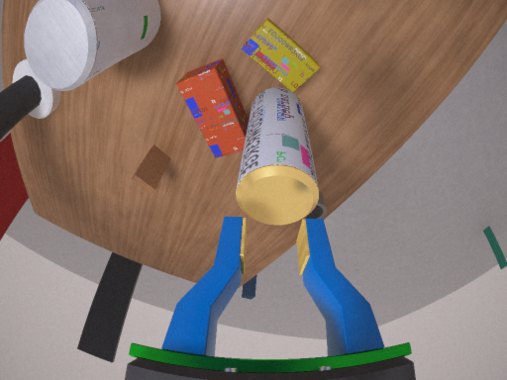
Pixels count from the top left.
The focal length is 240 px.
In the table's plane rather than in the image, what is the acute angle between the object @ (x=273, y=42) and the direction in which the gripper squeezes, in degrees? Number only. 39
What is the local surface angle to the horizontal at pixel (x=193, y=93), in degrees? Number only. 0
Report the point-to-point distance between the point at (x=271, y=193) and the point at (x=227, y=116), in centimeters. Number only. 10.6
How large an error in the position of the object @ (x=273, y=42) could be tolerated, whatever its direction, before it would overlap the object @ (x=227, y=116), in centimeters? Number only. 2.5
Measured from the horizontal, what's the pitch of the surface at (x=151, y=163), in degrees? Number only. 90
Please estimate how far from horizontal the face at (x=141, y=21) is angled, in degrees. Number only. 90
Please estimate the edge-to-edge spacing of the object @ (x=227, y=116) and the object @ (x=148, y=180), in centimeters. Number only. 7.5
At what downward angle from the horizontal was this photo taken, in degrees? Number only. 46
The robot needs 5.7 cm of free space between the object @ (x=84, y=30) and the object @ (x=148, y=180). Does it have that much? yes
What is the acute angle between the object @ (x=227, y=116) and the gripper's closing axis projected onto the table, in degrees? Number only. 70
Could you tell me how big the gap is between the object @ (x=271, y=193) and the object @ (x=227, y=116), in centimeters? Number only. 0.7
